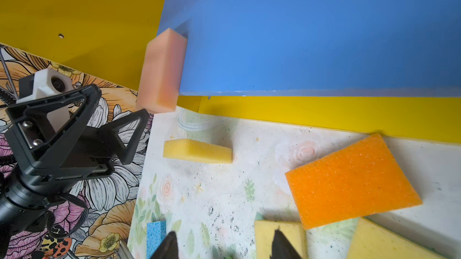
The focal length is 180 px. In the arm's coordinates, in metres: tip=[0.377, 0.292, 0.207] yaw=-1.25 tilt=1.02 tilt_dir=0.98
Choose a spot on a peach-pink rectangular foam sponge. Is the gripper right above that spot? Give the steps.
Peach-pink rectangular foam sponge: pixel (160, 79)
Where the gripper would land: (329, 212)
Gap right in the picture ≈ -0.137 m
Gap up in the picture ≈ 0.156 m
Picture right, in the arm's axes = (cos(yaw), sin(yaw)) = (cos(-1.25), sin(-1.25)) = (0.315, -0.949)
Picture up, in the arm's axes = (-sin(yaw), cos(yaw)) = (0.949, 0.315)
Move = gap right · picture right + gap up · picture up = -0.137 · (0.315, -0.949) + 0.156 · (0.949, 0.315) = (0.105, 0.179) m
New position = tip + move = (0.377, 0.292) + (0.105, 0.179) = (0.482, 0.471) m
Length of the move = √(0.105² + 0.179²) = 0.208 m
Lined up (within 0.02 m)? 0.208 ≥ 0.02, so no
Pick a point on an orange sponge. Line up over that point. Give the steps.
Orange sponge: pixel (354, 183)
Where the gripper would land: (329, 212)
Gap right in the picture ≈ 0.030 m
Gap up in the picture ≈ 0.030 m
Picture right, in the arm's axes = (cos(yaw), sin(yaw)) = (cos(-1.25), sin(-1.25)) = (0.315, -0.949)
Picture up, in the arm's axes = (-sin(yaw), cos(yaw)) = (0.949, 0.315)
Move = gap right · picture right + gap up · picture up = 0.030 · (0.315, -0.949) + 0.030 · (0.949, 0.315) = (0.038, -0.019) m
New position = tip + move = (0.377, 0.292) + (0.038, -0.019) = (0.415, 0.273) m
Length of the move = √(0.038² + (-0.019)²) = 0.042 m
Lined up before the move (within 0.02 m)? 0.042 ≥ 0.02, so no
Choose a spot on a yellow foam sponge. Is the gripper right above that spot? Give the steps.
Yellow foam sponge: pixel (184, 149)
Where the gripper would land: (329, 212)
Gap right in the picture ≈ -0.164 m
Gap up in the picture ≈ 0.081 m
Picture right, in the arm's axes = (cos(yaw), sin(yaw)) = (cos(-1.25), sin(-1.25)) = (0.315, -0.949)
Picture up, in the arm's axes = (-sin(yaw), cos(yaw)) = (0.949, 0.315)
Move = gap right · picture right + gap up · picture up = -0.164 · (0.315, -0.949) + 0.081 · (0.949, 0.315) = (0.025, 0.181) m
New position = tip + move = (0.377, 0.292) + (0.025, 0.181) = (0.402, 0.473) m
Length of the move = √(0.025² + 0.181²) = 0.183 m
Lined up (within 0.02 m)? 0.183 ≥ 0.02, so no
